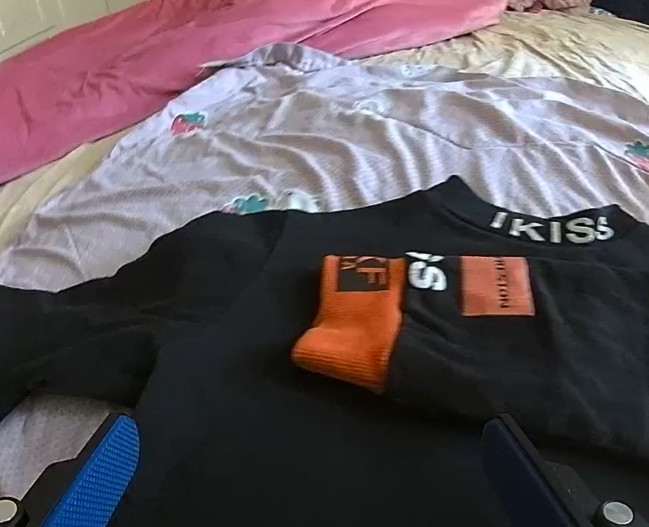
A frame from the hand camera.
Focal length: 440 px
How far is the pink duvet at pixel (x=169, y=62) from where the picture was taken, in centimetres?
71.6cm, roughly.
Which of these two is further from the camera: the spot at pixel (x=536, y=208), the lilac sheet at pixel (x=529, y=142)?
The lilac sheet at pixel (x=529, y=142), by depth.
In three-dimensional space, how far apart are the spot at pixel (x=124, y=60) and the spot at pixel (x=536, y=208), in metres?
Approximately 0.784m.
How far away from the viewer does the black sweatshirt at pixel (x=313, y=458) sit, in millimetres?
Around 182mm.
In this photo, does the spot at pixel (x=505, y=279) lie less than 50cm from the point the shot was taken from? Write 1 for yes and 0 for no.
1
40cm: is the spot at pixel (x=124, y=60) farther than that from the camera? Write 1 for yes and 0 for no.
1
